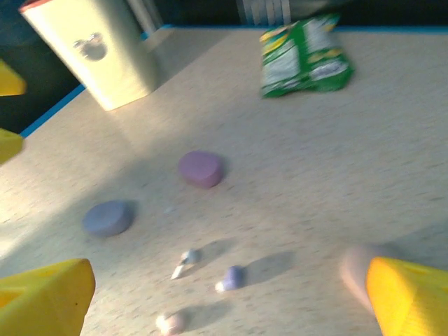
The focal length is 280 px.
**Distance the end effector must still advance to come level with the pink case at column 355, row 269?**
Roughly 91 millimetres

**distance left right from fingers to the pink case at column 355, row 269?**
Right: 102 millimetres

